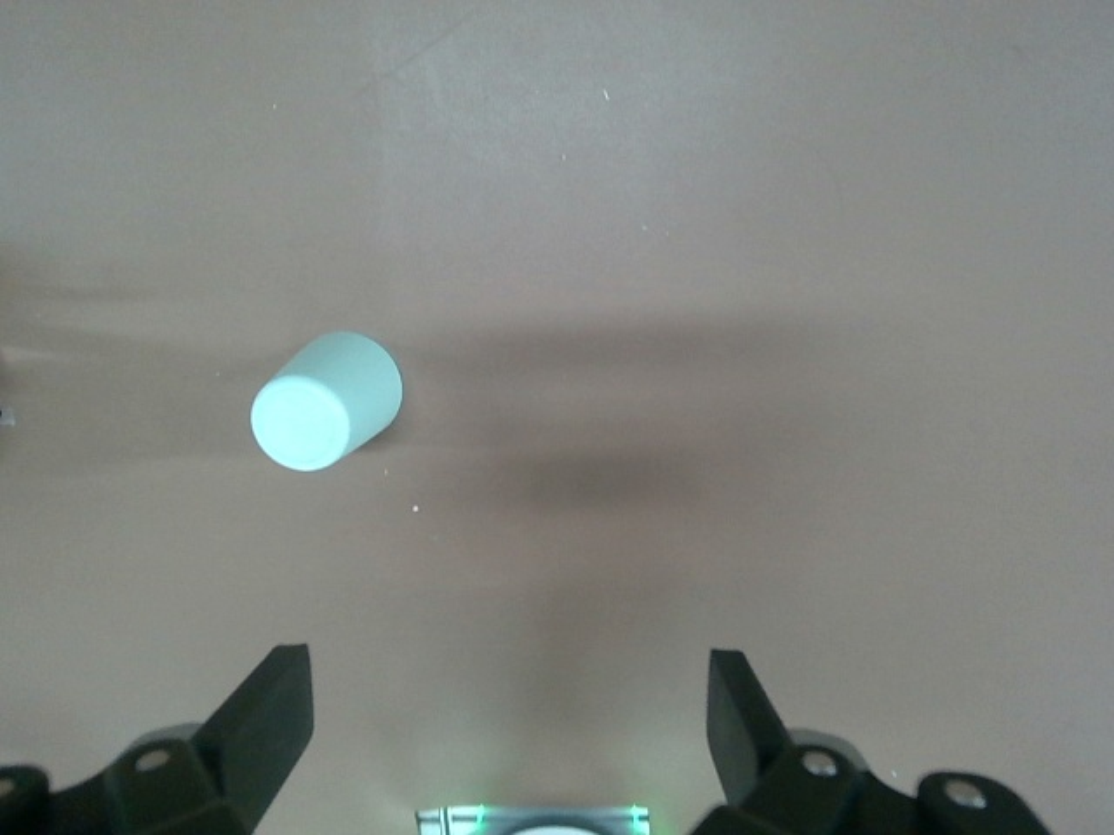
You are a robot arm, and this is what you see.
1. Would a 1 inch slot accommodate the light blue cup widthwise?
no
2. Report the depth value at the light blue cup. A rough figure will do.
15 inches
